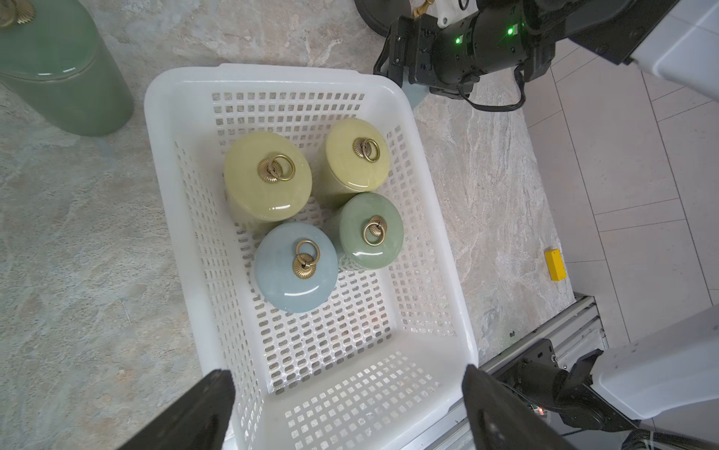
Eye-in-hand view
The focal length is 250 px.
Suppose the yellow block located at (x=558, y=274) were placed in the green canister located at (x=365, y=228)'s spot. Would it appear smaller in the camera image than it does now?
No.
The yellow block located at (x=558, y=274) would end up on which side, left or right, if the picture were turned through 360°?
Right.
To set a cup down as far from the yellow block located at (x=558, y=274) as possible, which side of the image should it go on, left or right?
Left.
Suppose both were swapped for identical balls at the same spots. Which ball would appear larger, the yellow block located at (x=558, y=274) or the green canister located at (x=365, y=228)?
The green canister.
